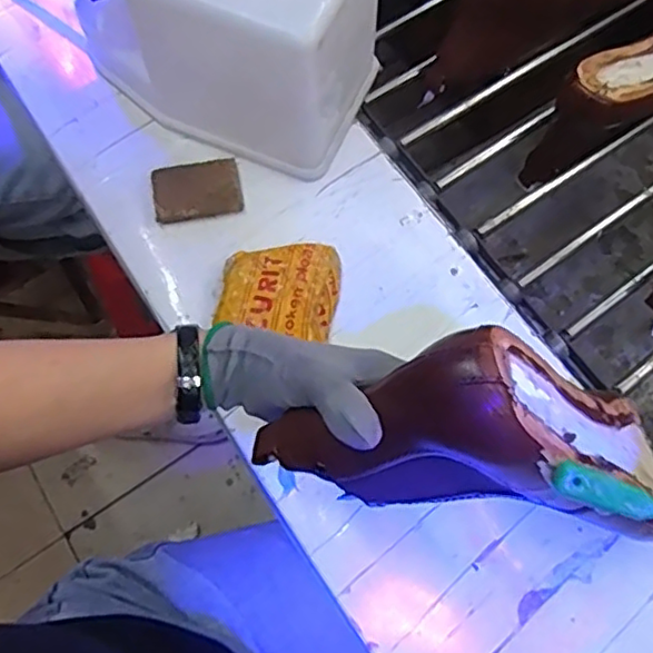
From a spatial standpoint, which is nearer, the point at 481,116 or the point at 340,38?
the point at 340,38

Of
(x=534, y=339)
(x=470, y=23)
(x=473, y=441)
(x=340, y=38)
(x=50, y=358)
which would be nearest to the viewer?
(x=473, y=441)

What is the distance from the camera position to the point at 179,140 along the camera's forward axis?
585 millimetres

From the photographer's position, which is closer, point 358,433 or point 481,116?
point 358,433

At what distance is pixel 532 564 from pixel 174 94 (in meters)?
0.442

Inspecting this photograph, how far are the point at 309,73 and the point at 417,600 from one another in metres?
0.359

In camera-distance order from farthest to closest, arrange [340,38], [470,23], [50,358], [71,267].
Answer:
[71,267], [470,23], [340,38], [50,358]

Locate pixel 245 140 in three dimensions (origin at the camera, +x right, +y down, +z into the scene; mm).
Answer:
(-67, -156, 565)

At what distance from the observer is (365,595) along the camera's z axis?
0.479m

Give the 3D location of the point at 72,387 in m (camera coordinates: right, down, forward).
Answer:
(-0.135, 0.030, 0.380)

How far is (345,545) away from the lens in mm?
487

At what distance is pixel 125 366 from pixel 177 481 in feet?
3.052

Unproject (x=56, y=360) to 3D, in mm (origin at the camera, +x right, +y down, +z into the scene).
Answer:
(-143, 16, 379)

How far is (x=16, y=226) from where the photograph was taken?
775mm

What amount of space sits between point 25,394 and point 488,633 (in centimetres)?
32.4

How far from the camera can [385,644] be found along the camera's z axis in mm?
468

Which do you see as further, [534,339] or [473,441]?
[534,339]

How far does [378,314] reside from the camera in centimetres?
54.3

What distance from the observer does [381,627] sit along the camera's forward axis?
472mm

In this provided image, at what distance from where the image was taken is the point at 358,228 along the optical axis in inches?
22.17

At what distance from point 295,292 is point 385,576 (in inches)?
8.15

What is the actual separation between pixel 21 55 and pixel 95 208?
180 mm

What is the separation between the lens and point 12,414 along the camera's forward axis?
37.3 cm
